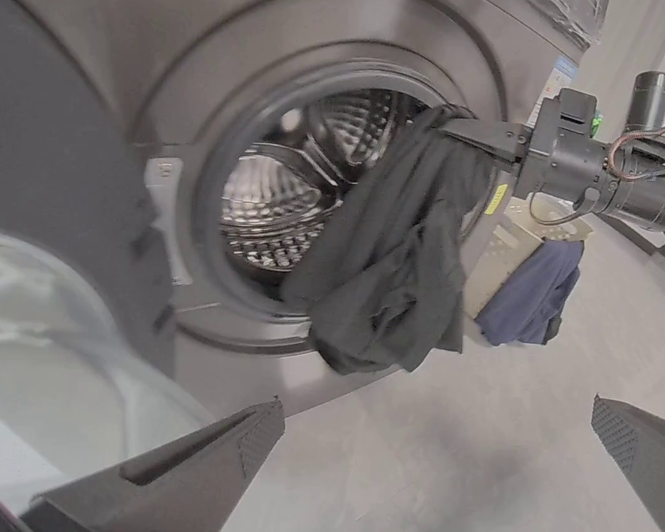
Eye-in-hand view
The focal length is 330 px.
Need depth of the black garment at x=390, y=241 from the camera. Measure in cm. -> 28.9 cm.
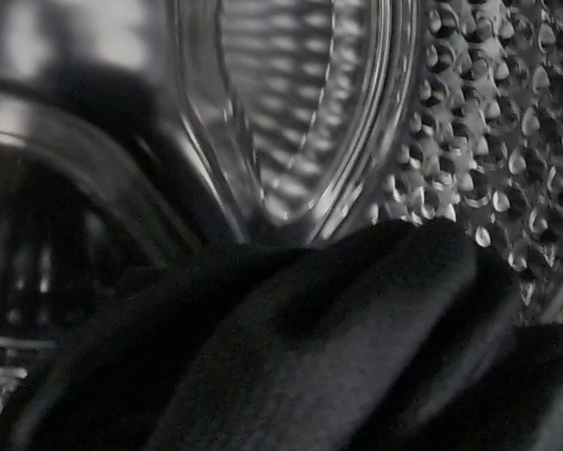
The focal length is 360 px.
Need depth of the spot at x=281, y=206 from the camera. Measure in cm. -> 29.0 cm.
